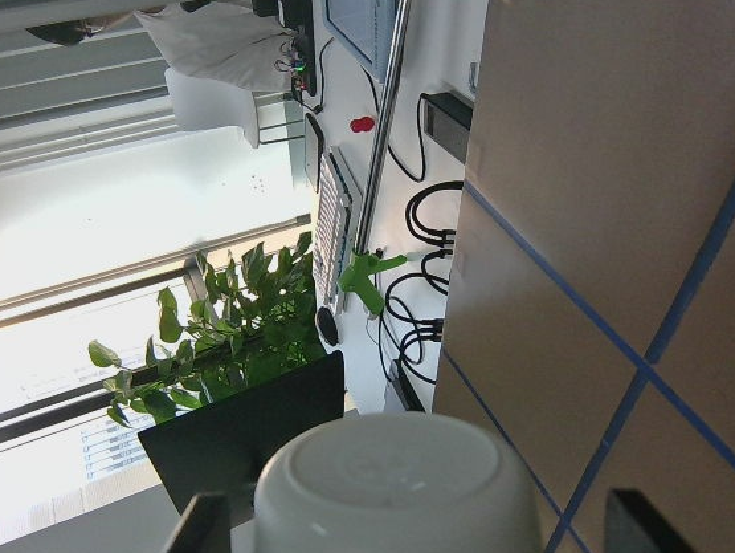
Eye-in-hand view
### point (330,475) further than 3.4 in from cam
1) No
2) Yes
2)

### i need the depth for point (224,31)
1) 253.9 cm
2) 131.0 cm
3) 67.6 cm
2)

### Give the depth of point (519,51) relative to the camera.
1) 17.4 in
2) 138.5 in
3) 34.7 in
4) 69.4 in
1)

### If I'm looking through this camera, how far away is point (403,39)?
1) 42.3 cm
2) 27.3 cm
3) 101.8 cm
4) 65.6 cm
4)

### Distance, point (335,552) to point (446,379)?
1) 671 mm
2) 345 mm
1)

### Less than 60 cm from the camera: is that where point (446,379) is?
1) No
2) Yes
1)

